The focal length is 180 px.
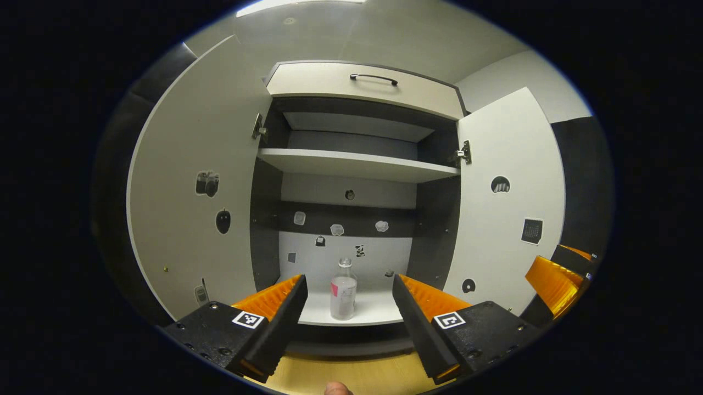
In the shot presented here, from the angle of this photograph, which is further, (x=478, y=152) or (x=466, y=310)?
(x=478, y=152)

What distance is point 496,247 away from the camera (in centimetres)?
22.1

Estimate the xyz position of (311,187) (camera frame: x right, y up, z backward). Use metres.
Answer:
(-0.134, 0.048, -0.583)

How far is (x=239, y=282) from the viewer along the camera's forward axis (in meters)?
0.240

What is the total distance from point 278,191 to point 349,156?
311mm

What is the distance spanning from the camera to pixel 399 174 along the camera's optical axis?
1.529ft

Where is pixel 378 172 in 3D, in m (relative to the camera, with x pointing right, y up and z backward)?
(0.072, 0.085, -0.462)

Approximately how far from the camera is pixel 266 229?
436mm

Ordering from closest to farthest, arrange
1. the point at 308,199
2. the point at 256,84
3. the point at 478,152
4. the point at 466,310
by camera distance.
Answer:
the point at 466,310
the point at 256,84
the point at 478,152
the point at 308,199

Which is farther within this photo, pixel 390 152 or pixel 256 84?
pixel 390 152

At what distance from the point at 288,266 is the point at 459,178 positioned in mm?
629

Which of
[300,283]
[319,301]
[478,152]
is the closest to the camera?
[300,283]

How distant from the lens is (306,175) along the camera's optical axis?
0.581m

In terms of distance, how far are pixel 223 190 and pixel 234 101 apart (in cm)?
15.9

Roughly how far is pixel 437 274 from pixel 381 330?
0.338 metres

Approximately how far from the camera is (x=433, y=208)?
1.586 ft

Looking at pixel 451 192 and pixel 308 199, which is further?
pixel 308 199

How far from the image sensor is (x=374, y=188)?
593 millimetres

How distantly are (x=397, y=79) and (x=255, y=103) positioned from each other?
34.4cm

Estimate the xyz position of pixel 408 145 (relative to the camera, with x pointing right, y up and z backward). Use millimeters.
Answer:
(208, 226, -589)

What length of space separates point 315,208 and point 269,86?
0.452 meters

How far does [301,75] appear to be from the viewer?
319 millimetres

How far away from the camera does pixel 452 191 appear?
39.0 centimetres
